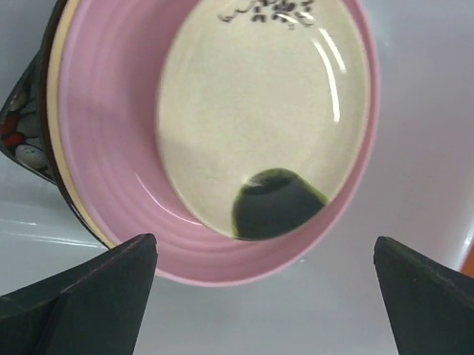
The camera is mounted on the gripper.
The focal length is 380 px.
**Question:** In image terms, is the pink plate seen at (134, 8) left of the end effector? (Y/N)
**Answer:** Y.

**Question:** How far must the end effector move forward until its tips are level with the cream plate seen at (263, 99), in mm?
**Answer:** 103 mm.

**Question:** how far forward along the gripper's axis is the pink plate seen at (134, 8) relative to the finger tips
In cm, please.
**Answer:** 8.7 cm.

